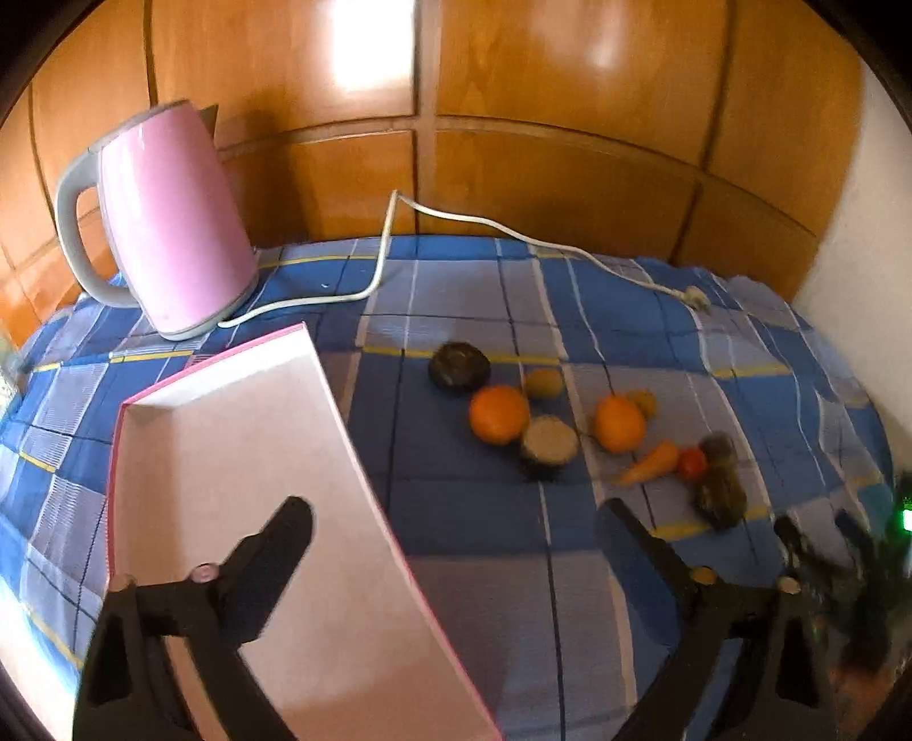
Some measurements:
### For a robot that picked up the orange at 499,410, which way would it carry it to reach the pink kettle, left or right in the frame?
left

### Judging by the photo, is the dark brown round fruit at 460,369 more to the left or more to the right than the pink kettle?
right

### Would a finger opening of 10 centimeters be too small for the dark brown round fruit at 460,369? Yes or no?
No.

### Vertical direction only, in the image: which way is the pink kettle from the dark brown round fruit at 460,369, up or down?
up

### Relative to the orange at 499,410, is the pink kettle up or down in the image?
up

